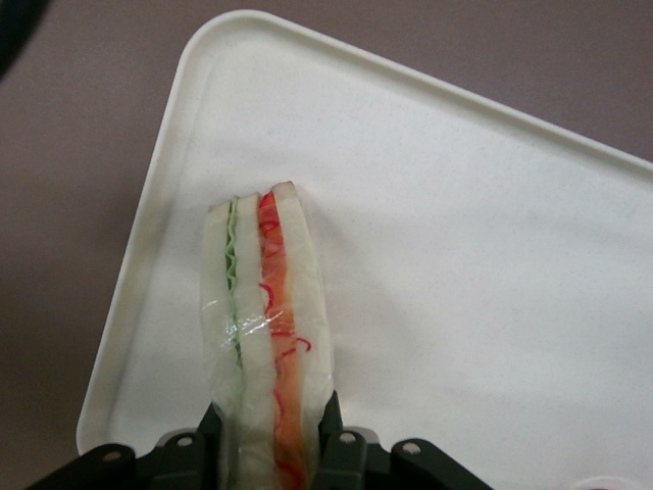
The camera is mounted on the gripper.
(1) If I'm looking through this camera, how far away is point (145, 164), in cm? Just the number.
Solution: 20.6
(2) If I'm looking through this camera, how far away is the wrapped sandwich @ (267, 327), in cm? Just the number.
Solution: 16.1
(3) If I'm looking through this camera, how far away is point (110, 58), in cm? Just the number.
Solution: 19.8
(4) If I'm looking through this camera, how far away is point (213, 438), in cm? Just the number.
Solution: 11.9
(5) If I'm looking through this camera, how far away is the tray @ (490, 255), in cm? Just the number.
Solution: 20.4
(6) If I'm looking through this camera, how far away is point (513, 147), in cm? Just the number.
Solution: 19.6
